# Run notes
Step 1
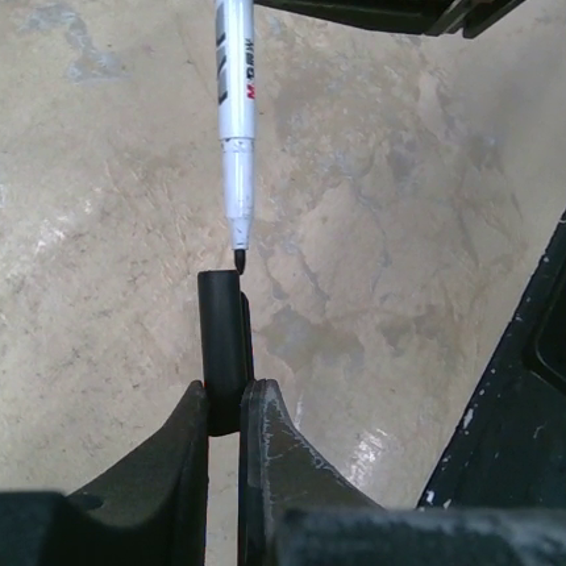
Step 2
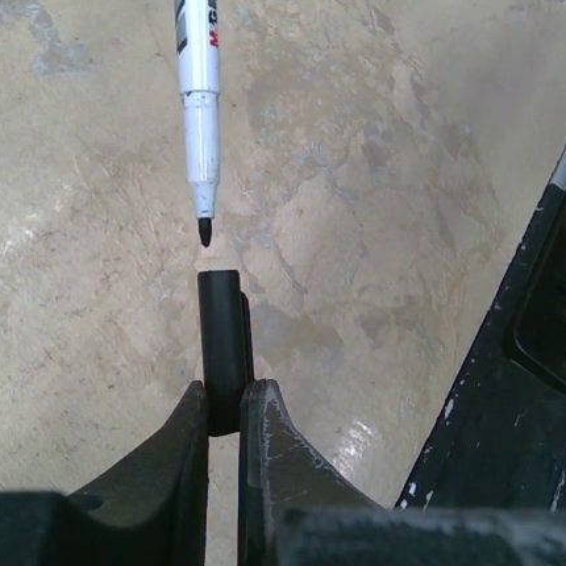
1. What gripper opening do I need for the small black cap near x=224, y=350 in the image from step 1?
Approx. 12 mm.
